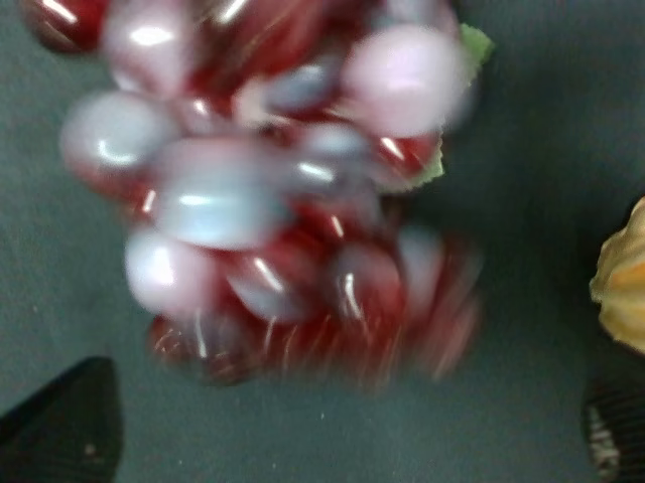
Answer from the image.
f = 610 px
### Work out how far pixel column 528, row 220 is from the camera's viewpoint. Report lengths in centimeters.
22.2 cm.

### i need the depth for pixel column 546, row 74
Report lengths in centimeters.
20.6 cm.

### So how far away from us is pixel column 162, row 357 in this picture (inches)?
8.5 in.

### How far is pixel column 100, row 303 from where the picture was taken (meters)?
0.208 m.

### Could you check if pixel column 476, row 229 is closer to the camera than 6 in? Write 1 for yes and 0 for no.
0

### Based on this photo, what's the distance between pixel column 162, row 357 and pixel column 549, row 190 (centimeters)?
14.9 cm.

